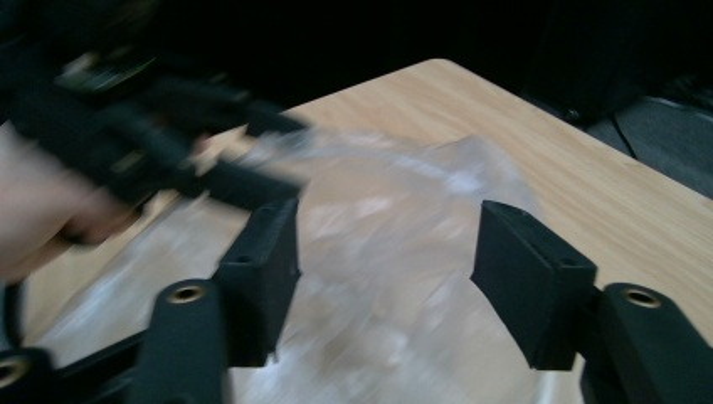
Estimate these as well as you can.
Q1. Is the distance from the camera to point (x=335, y=100) greater than the distance to point (x=648, y=110)? (Y/N)
A1. N

Q2. Is the distance from the camera to point (x=44, y=64) greater than the distance to point (x=591, y=54)? (Y/N)
A2. N

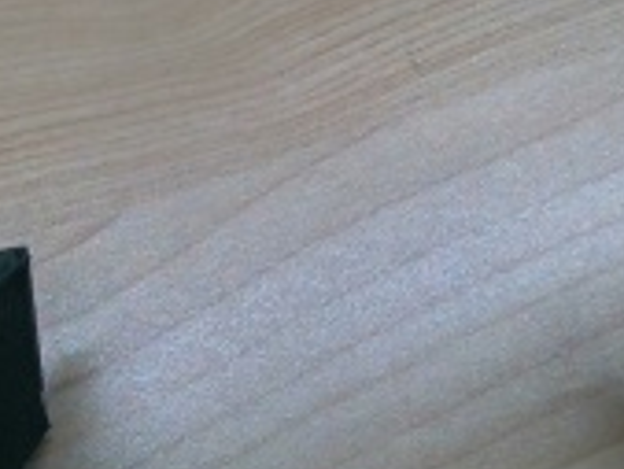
Q3. Is the distance from the camera to point (x=145, y=360) greater than the distance to point (x=592, y=145)? (Y/N)
A3. N

